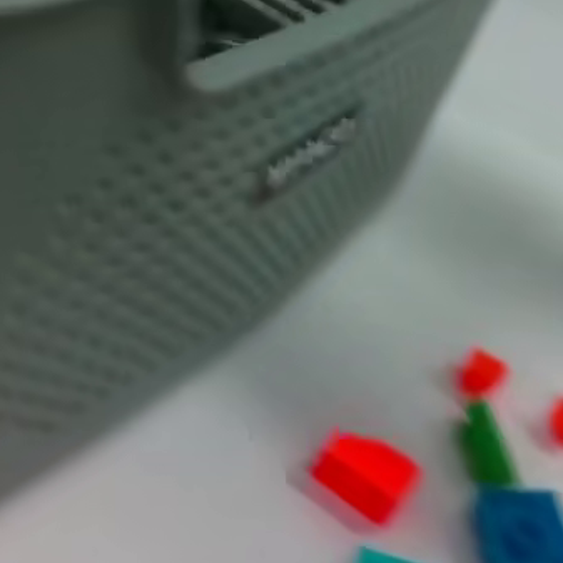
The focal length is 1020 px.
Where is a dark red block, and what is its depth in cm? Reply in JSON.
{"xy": [373, 475], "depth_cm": 34.7}
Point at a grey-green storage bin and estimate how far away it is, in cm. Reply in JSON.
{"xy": [24, 206], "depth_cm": 22.4}
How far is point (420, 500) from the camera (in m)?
0.362
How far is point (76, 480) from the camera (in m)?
0.330
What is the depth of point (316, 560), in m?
0.332
